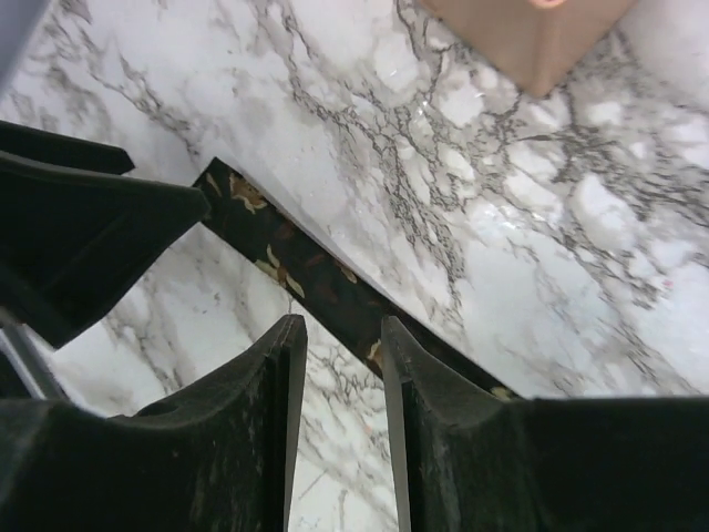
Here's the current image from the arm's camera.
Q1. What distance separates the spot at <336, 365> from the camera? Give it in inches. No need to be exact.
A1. 10 in

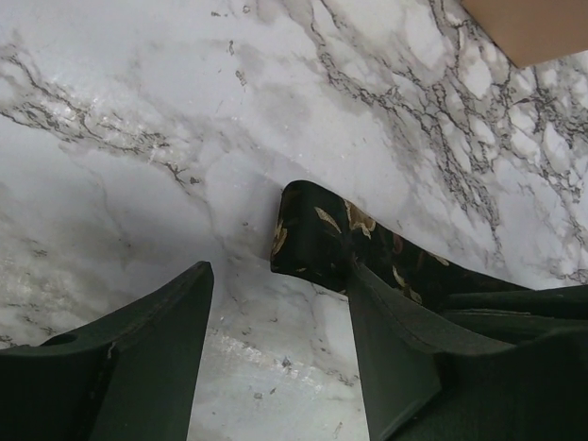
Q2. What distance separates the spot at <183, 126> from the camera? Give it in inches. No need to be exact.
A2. 6 in

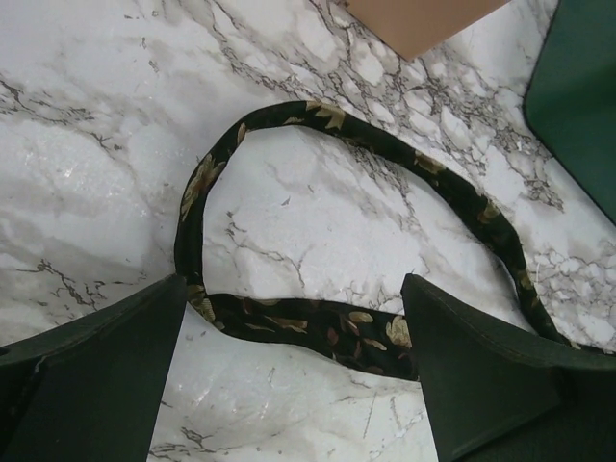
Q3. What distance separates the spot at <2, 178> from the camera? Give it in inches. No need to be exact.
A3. 7 in

